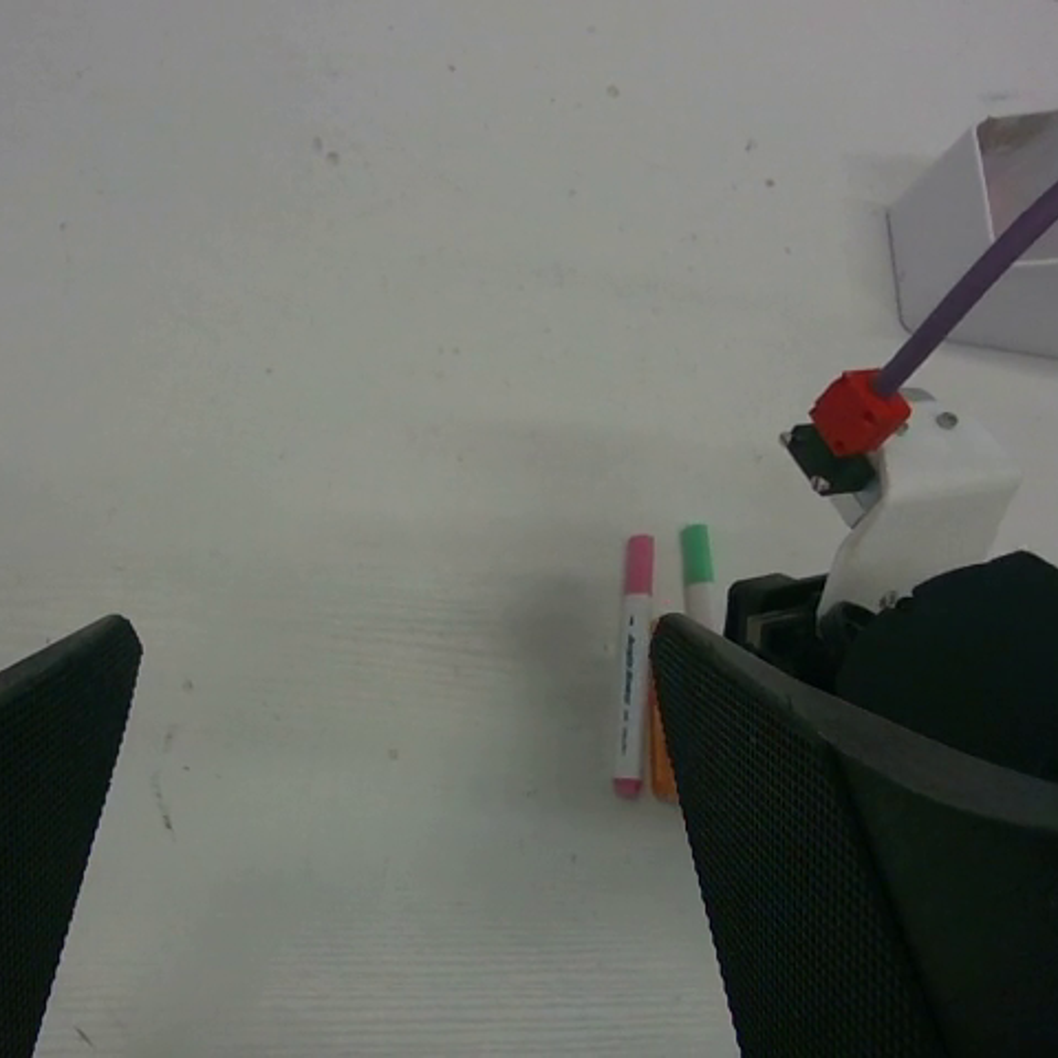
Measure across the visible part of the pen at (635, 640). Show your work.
Physical size ≈ 12.3 cm
Endpoints: (628, 798), (640, 536)
Size in the image = √((640 - 628)² + (798 - 536)²) = 262 px
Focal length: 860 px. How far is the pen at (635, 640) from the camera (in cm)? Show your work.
Depth = focal length × physical size / size in the image = 860 × 12.3 / 262 = 40.4 cm
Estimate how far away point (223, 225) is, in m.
0.43
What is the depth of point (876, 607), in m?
0.26
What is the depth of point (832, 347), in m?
0.48
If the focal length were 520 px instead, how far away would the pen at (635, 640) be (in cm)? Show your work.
Depth = focal length × physical size / size in the image = 520 × 12.3 / 262 = 24.4 cm
